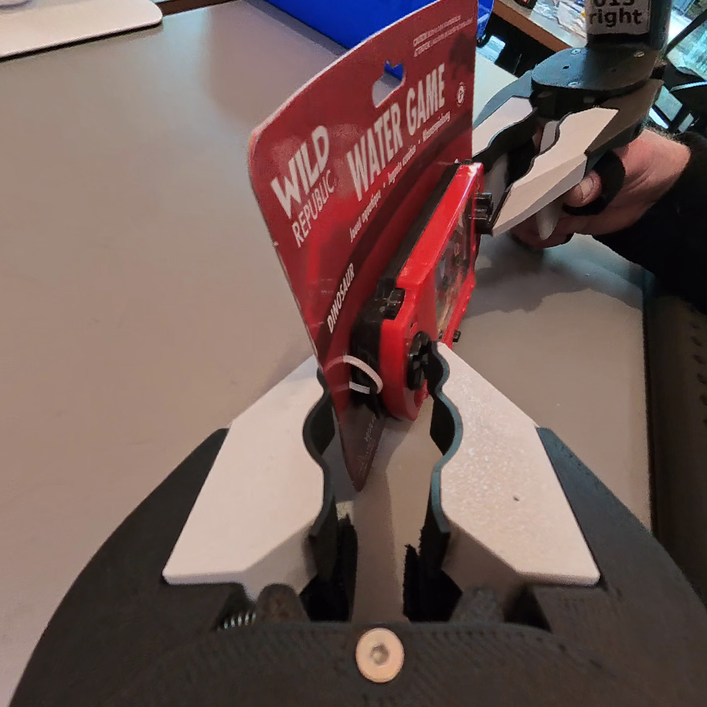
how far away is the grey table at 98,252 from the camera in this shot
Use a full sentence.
The depth of the grey table at 98,252 is 0.219 m.

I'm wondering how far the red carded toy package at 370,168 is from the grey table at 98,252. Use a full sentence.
The distance separating the grey table at 98,252 and the red carded toy package at 370,168 is roughly 0.162 m.

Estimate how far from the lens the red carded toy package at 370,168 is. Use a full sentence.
From the viewpoint of this photo, the red carded toy package at 370,168 is 0.135 m away.

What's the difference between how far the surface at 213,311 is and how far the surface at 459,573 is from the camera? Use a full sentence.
The additional distance from the camera to the surface at 213,311, beyond the surface at 459,573, is 0.150 m.

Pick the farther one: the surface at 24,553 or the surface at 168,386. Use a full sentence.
Of the surface at 24,553 and the surface at 168,386, the one with the larger depth is the surface at 168,386.

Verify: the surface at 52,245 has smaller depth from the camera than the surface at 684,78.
yes

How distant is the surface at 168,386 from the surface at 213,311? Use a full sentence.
Measured in 3D, the distance from the surface at 213,311 to the surface at 168,386 is 0.050 m.

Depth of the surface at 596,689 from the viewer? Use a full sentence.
In camera coordinates, the surface at 596,689 has a depth of 0.040 m.

